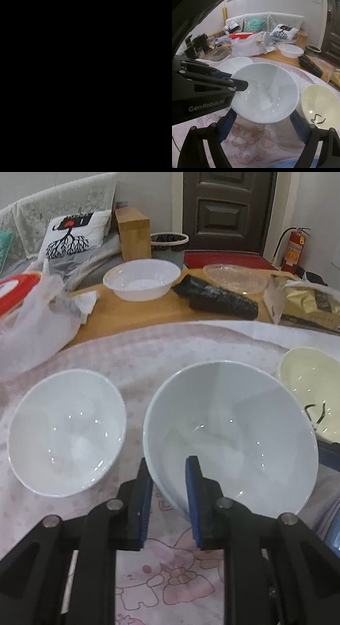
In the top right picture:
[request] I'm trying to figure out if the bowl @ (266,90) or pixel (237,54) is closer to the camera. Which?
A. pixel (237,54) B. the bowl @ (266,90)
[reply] B
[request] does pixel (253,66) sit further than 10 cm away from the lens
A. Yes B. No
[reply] A
